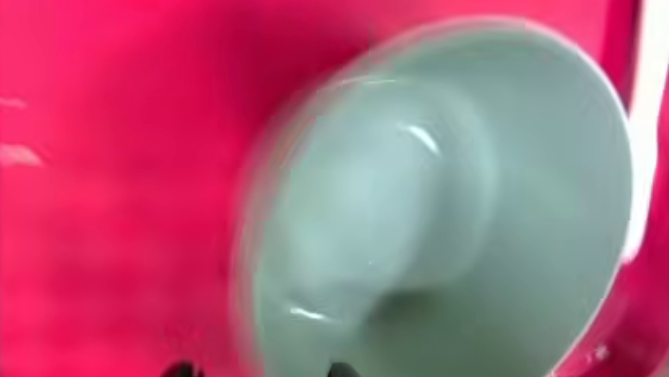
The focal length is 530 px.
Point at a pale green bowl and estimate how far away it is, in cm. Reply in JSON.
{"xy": [443, 226], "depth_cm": 18.4}
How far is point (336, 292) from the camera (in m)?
0.18
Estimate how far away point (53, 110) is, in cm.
14.0
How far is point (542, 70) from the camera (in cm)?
15.7
